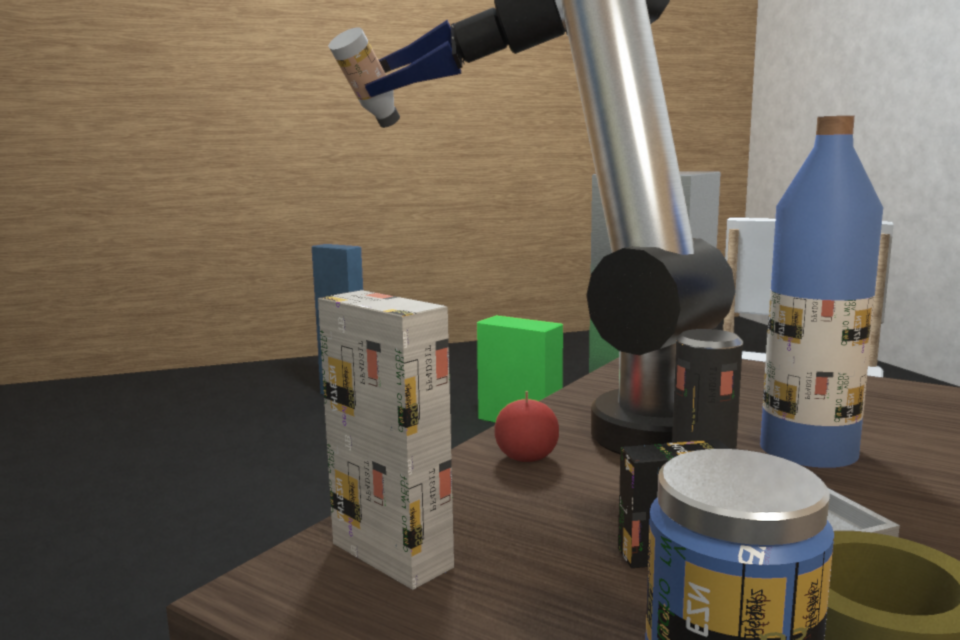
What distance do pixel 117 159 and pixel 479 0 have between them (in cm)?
194.8

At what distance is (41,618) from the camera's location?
1796 millimetres

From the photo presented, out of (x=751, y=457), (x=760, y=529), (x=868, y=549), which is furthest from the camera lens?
(x=868, y=549)

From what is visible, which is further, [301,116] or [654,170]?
[301,116]

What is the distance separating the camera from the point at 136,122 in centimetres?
359.3

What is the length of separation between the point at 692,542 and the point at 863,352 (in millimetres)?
444

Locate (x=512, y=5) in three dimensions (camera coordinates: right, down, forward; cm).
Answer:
(3.8, -37.0, 90.5)

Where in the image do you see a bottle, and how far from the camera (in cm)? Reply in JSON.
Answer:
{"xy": [363, 73], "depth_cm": 95.4}

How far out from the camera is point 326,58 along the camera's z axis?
379.2 centimetres

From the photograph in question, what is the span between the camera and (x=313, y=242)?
12.968 ft

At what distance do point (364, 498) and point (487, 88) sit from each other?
378.0 cm

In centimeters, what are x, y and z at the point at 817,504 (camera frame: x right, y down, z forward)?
(14.0, 7.7, 32.0)

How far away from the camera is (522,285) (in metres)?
4.356

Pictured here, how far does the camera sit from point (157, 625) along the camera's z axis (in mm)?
1762

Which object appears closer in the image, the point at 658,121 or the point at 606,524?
the point at 606,524

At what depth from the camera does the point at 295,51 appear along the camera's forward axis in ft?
12.276

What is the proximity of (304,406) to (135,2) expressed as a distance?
78.68 inches

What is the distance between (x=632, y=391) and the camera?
2.440 feet
